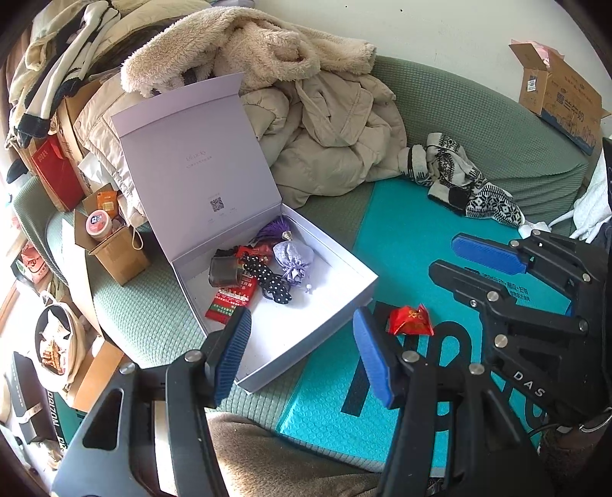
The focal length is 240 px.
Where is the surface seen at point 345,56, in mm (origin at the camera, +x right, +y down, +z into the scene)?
(107, -467, 431)

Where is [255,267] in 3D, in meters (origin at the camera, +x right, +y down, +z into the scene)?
(-0.070, 0.032, 0.352)

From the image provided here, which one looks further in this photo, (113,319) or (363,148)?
(363,148)

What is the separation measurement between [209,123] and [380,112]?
449mm

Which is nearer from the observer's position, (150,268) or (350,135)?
(150,268)

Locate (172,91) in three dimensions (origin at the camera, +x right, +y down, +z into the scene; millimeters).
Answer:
(-195, -233, 257)

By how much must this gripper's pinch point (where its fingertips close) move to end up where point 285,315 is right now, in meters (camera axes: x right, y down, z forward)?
(-0.024, 0.066, 0.201)

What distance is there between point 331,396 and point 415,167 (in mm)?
525

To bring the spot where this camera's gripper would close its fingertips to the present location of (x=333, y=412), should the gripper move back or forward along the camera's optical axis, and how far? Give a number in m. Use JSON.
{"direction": "forward", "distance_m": 0.105}

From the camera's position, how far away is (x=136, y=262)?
368mm

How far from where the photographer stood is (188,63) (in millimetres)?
293

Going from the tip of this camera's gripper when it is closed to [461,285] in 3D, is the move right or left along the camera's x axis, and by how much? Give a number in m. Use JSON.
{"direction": "right", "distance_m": 0.097}

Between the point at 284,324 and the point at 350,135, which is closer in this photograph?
the point at 284,324

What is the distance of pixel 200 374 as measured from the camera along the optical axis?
0.225ft

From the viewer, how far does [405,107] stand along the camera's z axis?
527mm

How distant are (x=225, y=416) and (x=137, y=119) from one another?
0.443 m

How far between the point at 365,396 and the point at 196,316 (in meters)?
0.240

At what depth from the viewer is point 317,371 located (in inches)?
10.84

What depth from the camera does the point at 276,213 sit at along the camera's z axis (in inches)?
16.87

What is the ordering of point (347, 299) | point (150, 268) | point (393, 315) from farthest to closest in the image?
point (150, 268)
point (347, 299)
point (393, 315)

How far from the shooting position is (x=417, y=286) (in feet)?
1.178

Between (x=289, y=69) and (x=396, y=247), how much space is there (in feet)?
1.291

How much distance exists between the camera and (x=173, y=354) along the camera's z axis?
288mm

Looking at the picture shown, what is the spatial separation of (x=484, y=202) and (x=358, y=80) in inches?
17.52

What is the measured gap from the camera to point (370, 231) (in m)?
0.451

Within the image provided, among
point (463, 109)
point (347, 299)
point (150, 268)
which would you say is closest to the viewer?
point (347, 299)

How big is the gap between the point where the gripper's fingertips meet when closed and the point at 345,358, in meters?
0.202
